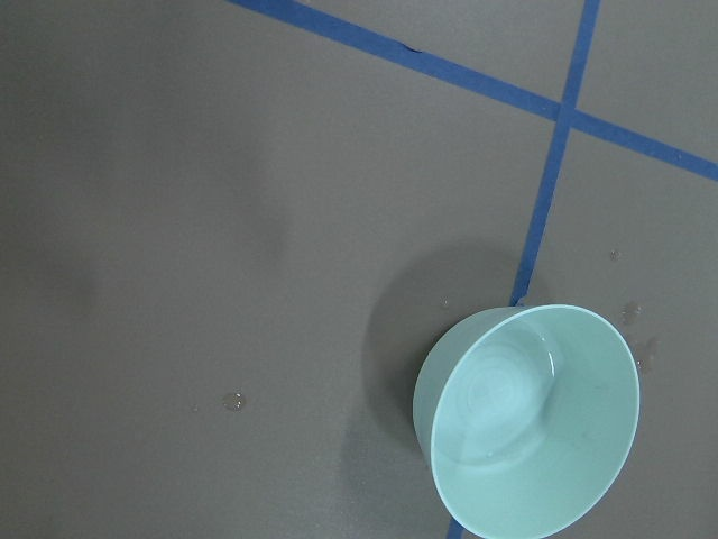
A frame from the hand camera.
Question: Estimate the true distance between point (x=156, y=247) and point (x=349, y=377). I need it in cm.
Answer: 11.0 cm

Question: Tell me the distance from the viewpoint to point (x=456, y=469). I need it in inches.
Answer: 10.9 in

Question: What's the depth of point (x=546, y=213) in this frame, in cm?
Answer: 28.3 cm

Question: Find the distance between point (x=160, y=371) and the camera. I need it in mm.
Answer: 231 mm

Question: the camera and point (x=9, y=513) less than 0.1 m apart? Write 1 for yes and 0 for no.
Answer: 0

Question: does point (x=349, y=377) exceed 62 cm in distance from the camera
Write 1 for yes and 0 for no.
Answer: 0

